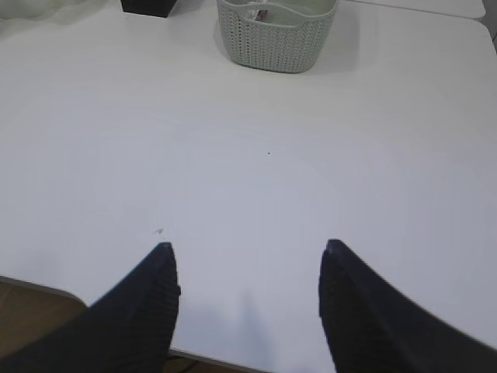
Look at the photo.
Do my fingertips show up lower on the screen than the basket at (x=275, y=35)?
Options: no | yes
yes
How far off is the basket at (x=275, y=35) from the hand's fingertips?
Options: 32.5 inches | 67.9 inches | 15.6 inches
15.6 inches
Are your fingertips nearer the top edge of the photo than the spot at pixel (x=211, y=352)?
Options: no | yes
yes
